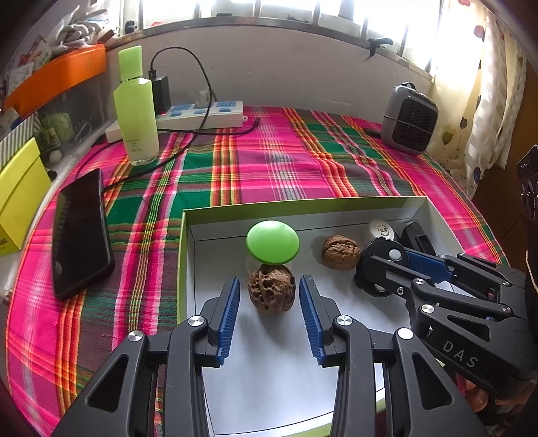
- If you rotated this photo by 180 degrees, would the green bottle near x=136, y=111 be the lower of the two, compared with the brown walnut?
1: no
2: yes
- 2
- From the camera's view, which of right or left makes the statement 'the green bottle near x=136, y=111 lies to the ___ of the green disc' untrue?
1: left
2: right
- 2
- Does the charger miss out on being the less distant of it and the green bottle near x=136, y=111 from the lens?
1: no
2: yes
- 2
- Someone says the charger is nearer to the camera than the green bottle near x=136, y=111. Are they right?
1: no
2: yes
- 1
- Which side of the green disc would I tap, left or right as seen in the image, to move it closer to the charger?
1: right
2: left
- 1
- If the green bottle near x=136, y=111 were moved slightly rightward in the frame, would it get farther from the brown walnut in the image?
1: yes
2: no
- 2
